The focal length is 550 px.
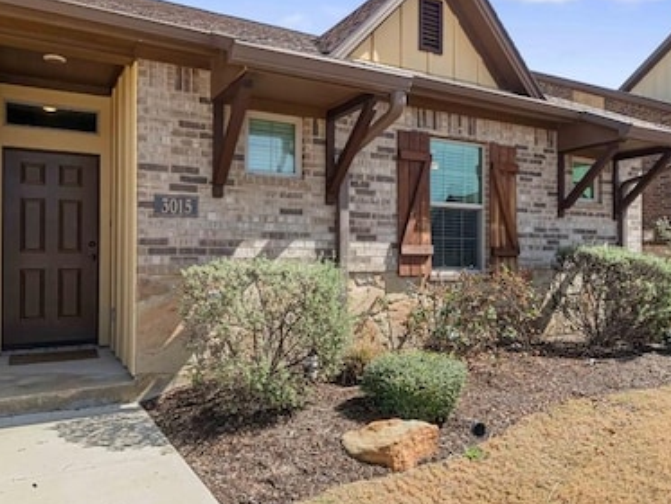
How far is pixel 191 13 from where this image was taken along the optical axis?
24.1 feet

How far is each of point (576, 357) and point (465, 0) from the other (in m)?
5.17

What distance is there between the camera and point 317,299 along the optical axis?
4619 millimetres

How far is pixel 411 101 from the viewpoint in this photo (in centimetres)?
690

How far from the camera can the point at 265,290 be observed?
4.52 metres

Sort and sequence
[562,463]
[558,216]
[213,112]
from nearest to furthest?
[562,463] → [213,112] → [558,216]

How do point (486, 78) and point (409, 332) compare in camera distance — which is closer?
point (409, 332)

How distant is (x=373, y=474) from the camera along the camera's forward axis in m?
3.57

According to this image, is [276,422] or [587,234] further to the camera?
[587,234]

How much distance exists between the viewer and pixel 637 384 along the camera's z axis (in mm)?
5647

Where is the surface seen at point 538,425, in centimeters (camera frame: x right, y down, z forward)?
(162, 140, 440)

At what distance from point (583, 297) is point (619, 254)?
2.27 feet

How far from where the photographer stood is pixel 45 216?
6.17m

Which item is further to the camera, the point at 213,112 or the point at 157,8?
the point at 157,8

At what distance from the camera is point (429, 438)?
3913 mm

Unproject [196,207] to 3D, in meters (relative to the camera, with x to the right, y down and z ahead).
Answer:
(-1.38, -0.43, 5.44)

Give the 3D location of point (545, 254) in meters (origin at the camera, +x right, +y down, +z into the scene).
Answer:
(3.05, 0.06, 8.13)

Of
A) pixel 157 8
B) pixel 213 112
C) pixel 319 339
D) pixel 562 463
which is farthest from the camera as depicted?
pixel 157 8

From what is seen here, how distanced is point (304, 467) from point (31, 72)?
4.92m

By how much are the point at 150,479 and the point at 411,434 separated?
1.77 metres

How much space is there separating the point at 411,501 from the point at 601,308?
16.4ft

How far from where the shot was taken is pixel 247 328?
4.36 metres

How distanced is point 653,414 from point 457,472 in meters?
2.22
